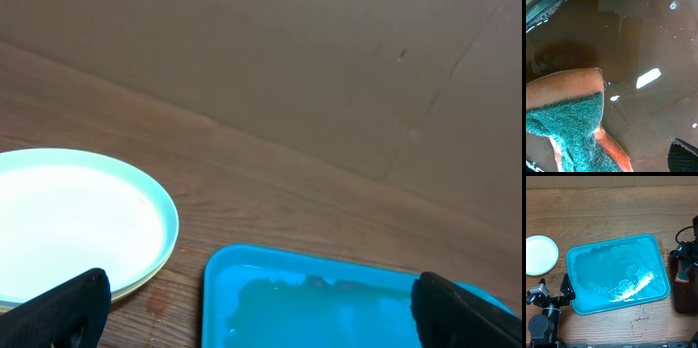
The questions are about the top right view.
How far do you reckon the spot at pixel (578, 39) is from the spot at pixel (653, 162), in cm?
12.6

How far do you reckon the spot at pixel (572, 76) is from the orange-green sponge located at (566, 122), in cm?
2.5

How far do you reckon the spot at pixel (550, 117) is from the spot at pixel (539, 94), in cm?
1.4

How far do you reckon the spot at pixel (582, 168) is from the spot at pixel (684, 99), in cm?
8.1

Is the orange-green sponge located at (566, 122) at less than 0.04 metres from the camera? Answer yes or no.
No

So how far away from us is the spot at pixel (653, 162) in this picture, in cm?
17.3

